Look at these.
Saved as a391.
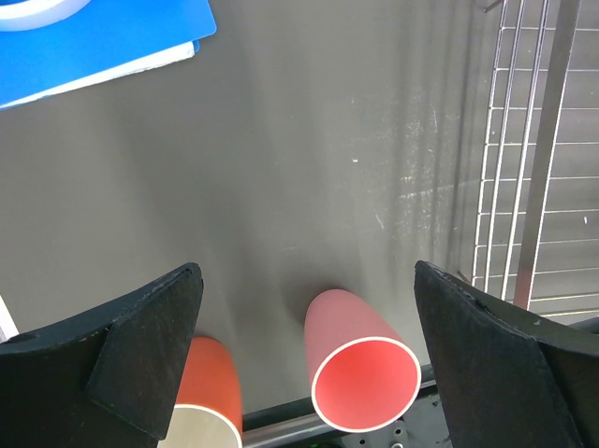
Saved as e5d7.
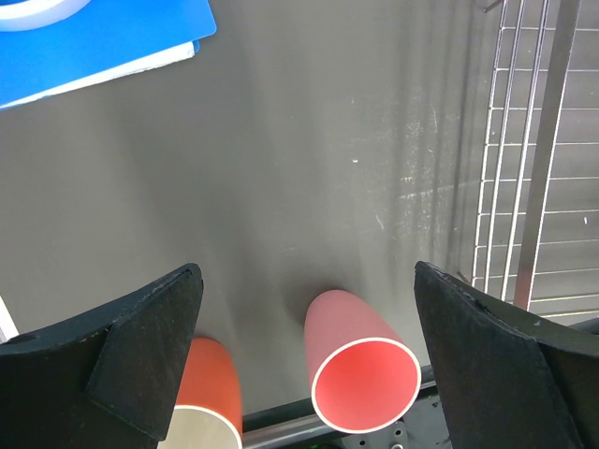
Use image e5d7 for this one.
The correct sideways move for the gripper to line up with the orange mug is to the left.
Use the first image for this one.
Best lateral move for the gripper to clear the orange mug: right.
